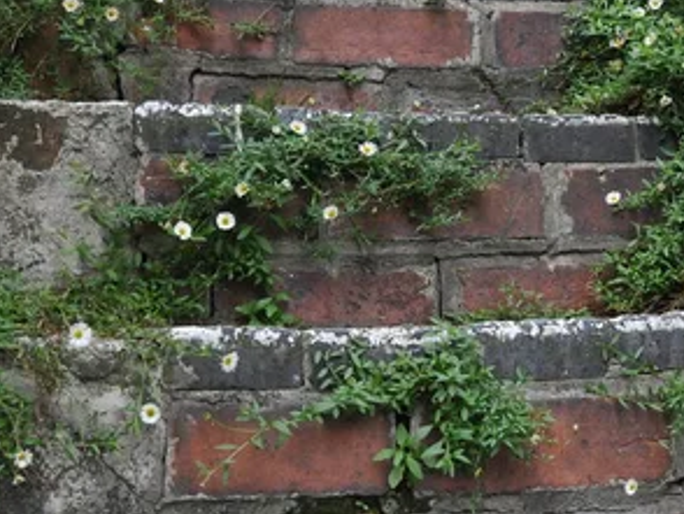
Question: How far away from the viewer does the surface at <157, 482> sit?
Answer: 1.37m.

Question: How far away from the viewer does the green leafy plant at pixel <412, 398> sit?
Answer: 1.40m.

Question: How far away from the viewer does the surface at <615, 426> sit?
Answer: 1.44m.

